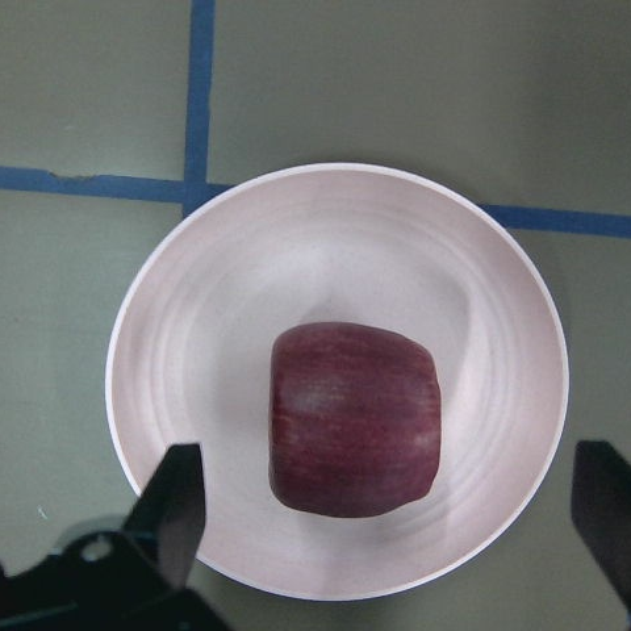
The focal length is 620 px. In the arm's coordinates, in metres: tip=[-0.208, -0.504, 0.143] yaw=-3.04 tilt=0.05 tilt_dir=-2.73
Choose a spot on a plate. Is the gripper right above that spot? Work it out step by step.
Plate: at (364, 243)
Going straight down, the gripper lands at: (371, 395)
Offset right in the image ≈ 0.003 m
Offset up in the image ≈ 0.047 m
Image right, in the arm's axes = (cos(yaw), sin(yaw)) = (cos(-3.04), sin(-3.04)) = (-0.995, -0.101)
Image up, in the arm's axes = (-sin(yaw), cos(yaw)) = (0.101, -0.995)
Move = offset right * image right + offset up * image up = 0.003 * (-0.995, -0.101) + 0.047 * (0.101, -0.995) = (0.002, -0.047) m
Goal = tip + move = (-0.208, -0.504) + (0.002, -0.047) = (-0.206, -0.551) m
Distance to move = sqrt(0.002^2 + (-0.047)^2) = 0.047 m
Lined up (within 0.02 m)? 0.047 >= 0.02, so no
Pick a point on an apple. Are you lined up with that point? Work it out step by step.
Apple: at (355, 421)
Going straight down, the gripper lands at: (371, 395)
Offset right in the image ≈ -0.006 m
Offset up in the image ≈ -0.007 m
Image right, in the arm's axes = (cos(yaw), sin(yaw)) = (cos(-3.04), sin(-3.04)) = (-0.995, -0.101)
Image up, in the arm's axes = (-sin(yaw), cos(yaw)) = (0.101, -0.995)
Move = offset right * image right + offset up * image up = -0.006 * (-0.995, -0.101) + (-0.007) * (0.101, -0.995) = (0.005, 0.008) m
Goal = tip + move = (-0.208, -0.504) + (0.005, 0.008) = (-0.203, -0.496) m
Distance to move = sqrt(0.005^2 + 0.008^2) = 0.009 m
Lined up (within 0.02 m)? 0.009 < 0.02, so yes
